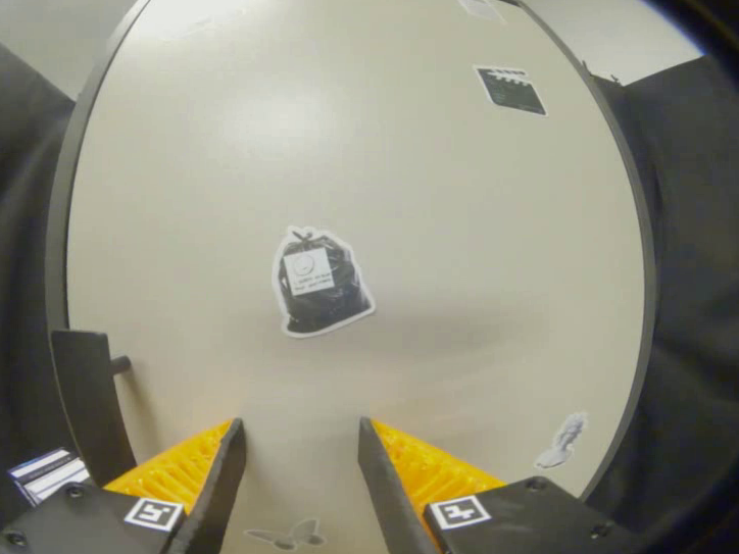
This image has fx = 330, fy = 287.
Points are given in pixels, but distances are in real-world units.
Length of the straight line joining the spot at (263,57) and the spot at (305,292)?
Just about 14.7 cm.
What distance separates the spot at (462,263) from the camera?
That's 14.7 cm.
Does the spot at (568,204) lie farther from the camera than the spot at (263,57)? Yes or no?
Yes
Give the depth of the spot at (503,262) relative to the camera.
Looks like 15.1 cm.
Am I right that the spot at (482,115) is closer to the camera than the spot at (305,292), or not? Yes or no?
No
